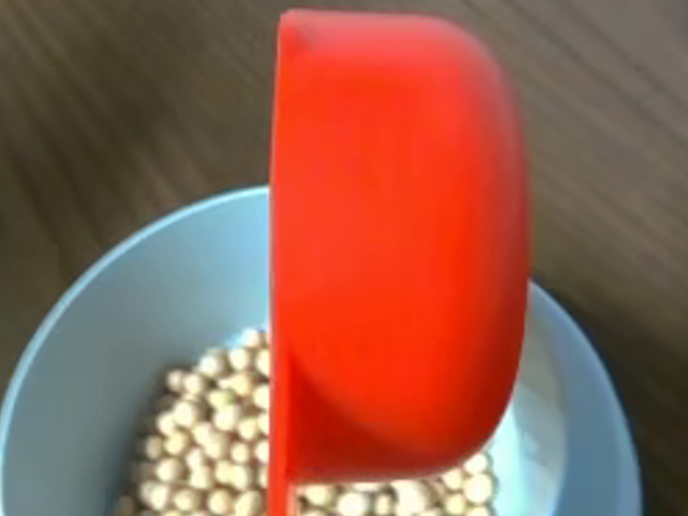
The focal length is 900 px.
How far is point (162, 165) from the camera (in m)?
0.340
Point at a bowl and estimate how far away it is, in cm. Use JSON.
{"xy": [165, 301], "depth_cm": 22.6}
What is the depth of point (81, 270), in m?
0.326
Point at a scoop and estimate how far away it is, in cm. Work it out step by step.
Location: (400, 167)
Endpoints: (274, 356), (518, 358)
Size in pixels = √((518 − 274)² + (358 − 356)²) = 244 px
Real size ≈ 2.8 cm
Depth = focal length × real size ÷ size in pixels = 900 × 2.8 ÷ 244 = 10.3 cm
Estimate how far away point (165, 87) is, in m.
0.358
